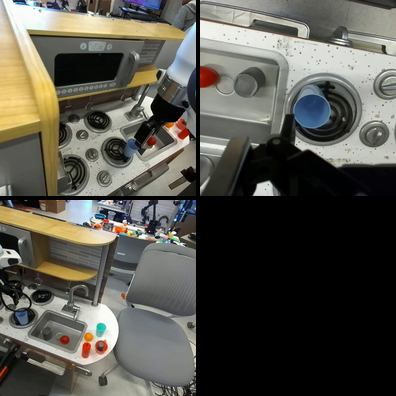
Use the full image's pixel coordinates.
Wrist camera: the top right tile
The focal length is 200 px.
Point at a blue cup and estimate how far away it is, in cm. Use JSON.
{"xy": [312, 111], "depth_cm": 26.0}
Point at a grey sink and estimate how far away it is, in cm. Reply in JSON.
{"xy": [210, 104], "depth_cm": 41.3}
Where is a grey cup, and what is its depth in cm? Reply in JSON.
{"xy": [246, 84], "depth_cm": 33.7}
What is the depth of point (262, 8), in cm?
80.3
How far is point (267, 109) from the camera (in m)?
0.414
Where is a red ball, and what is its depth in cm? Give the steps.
Position in the image: (203, 77)
Endpoints: (204, 66), (204, 87)
Apparent span = 87 - 66 = 21 px
True span ≈ 4.0 cm
Distance = focal length * true span / apparent span = 200 * 4.0 / 21 = 38.1 cm
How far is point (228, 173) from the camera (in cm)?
8.2
